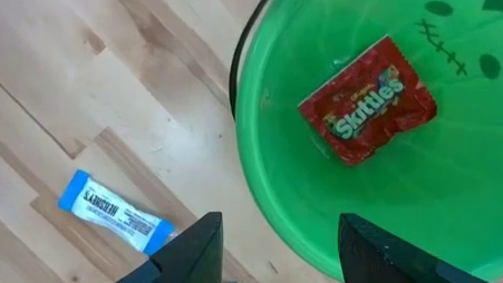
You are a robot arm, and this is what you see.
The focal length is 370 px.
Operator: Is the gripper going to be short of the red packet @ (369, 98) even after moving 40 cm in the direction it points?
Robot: No
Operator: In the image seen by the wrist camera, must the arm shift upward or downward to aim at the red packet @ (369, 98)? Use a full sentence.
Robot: In this camera frame, the fingers aim at the red packet @ (369, 98) once they move up.
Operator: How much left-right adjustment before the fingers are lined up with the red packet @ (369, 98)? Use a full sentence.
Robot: Measured sideways from the fingers, the position of the red packet @ (369, 98) is 7.4 cm right.
